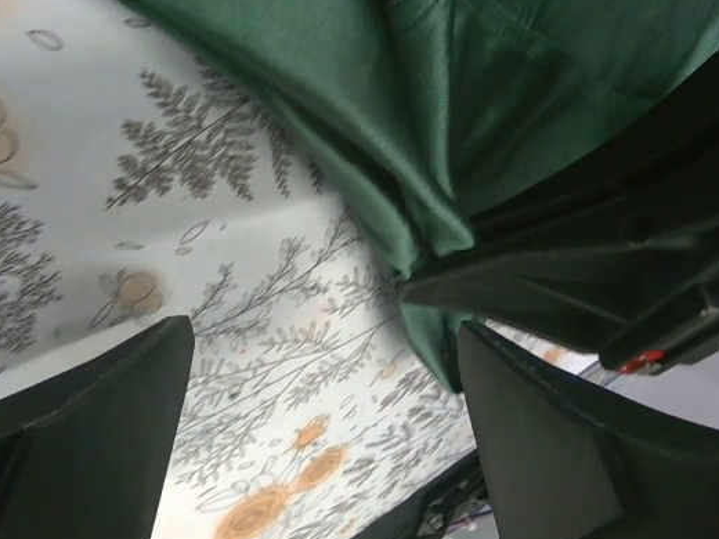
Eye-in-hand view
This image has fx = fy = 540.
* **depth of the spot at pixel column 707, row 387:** 63 centimeters.
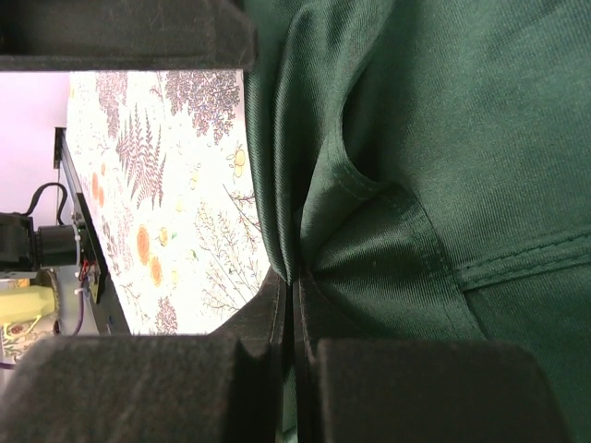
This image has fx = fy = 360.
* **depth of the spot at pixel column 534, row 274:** 10 centimeters.
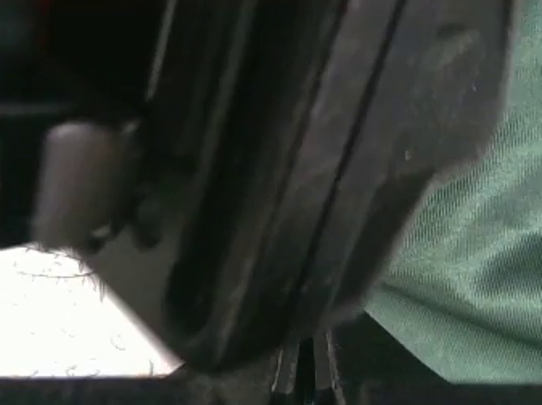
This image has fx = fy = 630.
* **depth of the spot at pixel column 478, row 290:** 16 centimeters.
